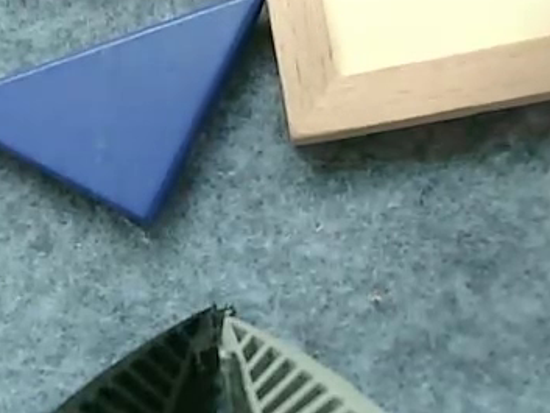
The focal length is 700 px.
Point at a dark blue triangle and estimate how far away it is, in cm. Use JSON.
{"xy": [108, 116], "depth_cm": 12.8}
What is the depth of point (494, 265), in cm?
13.0
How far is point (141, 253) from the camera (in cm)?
13.6
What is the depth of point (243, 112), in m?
0.136
